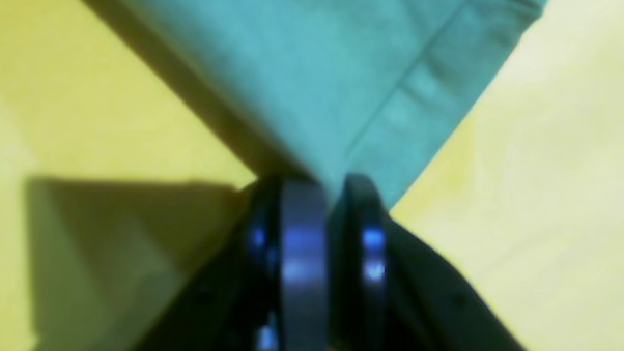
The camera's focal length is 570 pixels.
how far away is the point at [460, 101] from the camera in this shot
4.9 inches.
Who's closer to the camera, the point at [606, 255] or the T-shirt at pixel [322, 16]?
The T-shirt at pixel [322, 16].
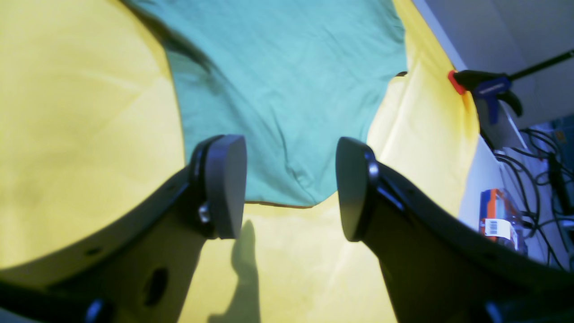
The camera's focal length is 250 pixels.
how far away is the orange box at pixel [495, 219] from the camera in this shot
21.1 inches.
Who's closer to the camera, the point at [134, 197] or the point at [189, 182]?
The point at [189, 182].
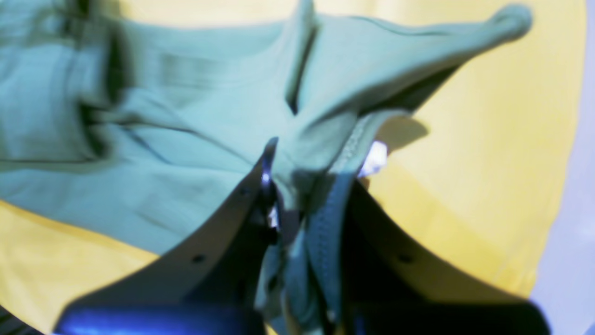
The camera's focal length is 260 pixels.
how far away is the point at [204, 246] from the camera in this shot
2.4 inches.
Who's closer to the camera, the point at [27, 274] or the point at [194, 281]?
The point at [194, 281].
